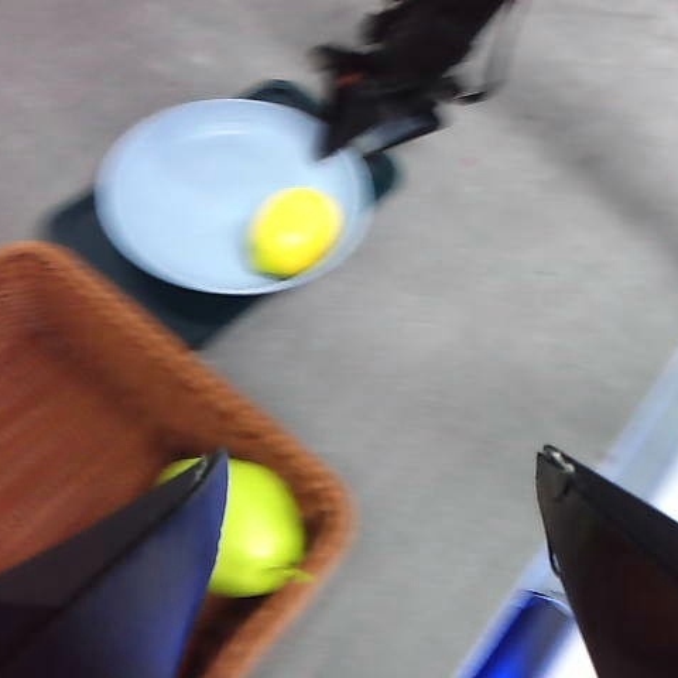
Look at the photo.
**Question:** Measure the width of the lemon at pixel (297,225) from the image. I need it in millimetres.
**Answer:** About 76 mm.

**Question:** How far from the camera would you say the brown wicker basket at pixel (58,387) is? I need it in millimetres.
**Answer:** Roughly 437 mm.

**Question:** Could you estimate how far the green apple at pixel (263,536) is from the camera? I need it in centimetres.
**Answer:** 33.7 cm, roughly.

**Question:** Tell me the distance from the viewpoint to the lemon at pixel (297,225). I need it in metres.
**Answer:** Roughly 0.467 m from the viewpoint.

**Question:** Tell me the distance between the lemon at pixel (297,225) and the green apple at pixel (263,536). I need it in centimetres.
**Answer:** Around 22.8 cm.

